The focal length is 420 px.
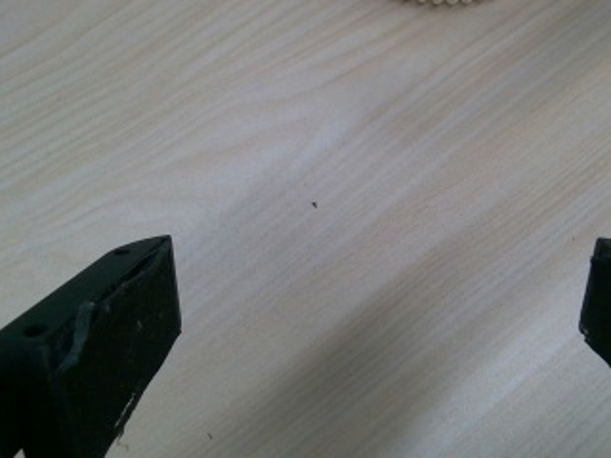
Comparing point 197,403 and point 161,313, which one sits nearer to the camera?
point 161,313

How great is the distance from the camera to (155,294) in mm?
84

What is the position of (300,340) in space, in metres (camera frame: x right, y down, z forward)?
(-0.001, 0.041, 0.154)

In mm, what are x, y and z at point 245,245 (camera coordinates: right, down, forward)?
(-23, 6, 167)

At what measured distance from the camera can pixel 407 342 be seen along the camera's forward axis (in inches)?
5.92

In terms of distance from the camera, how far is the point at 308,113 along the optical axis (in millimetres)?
183

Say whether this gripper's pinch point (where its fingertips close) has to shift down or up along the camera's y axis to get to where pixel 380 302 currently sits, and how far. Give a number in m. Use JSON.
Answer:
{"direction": "down", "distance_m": 0.020}

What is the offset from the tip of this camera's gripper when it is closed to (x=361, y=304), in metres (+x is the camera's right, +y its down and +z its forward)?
(0.002, 0.021, 0.044)

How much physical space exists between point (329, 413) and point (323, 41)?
161 mm

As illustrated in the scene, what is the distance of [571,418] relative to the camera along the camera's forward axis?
0.138 meters

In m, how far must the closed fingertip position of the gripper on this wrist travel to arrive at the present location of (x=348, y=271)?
0.049

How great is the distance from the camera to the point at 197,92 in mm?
190

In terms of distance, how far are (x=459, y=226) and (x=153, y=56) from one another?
0.519ft

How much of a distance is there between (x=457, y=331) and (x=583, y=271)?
0.056 metres

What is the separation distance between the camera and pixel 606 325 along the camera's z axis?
0.073 m

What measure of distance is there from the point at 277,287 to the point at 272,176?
0.153 ft

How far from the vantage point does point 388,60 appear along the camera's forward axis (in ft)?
0.618

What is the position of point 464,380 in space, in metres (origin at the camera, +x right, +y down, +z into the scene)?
(0.058, 0.055, 0.145)

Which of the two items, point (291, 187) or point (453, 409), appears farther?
point (291, 187)

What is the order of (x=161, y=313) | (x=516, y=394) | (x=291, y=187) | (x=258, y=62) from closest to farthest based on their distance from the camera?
(x=161, y=313) < (x=516, y=394) < (x=291, y=187) < (x=258, y=62)

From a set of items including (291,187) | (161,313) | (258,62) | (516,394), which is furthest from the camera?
(258,62)

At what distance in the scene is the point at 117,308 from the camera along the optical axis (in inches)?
2.84

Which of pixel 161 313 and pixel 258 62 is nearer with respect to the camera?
pixel 161 313

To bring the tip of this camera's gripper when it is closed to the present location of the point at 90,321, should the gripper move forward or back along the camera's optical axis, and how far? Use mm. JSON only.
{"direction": "back", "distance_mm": 46}

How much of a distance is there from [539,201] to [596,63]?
0.078 meters

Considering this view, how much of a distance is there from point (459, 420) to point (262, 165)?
124 mm

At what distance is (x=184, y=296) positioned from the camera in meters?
0.162
